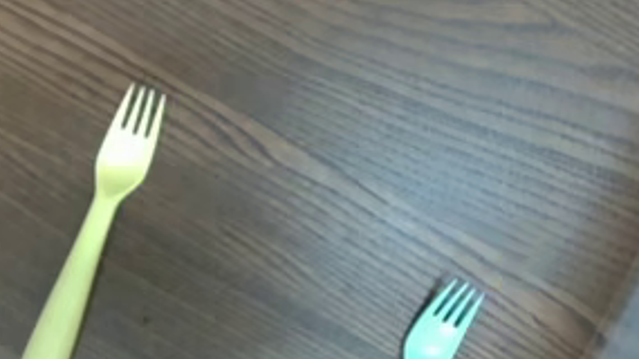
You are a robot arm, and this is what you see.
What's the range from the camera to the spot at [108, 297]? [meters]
Depth: 0.363 m.
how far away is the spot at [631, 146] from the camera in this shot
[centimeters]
Roughly 38.8 cm.
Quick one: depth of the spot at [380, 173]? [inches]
Somewhere near 14.8 in.
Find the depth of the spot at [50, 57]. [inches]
I'd estimate 14.2 in.
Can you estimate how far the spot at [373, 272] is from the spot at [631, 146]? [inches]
About 5.9 in, straight-line.
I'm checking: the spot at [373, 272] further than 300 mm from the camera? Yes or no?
yes
